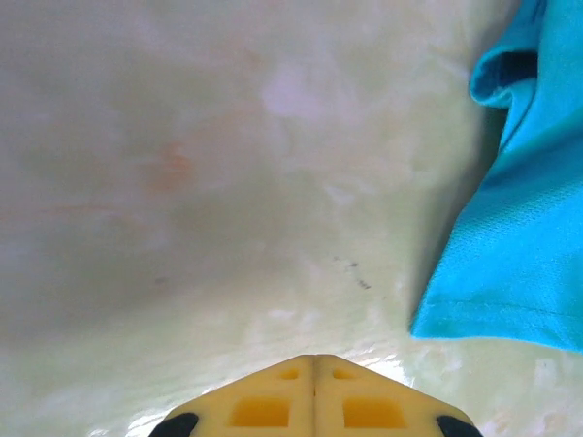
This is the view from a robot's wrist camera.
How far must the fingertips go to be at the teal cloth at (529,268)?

Roughly 10.0 centimeters.

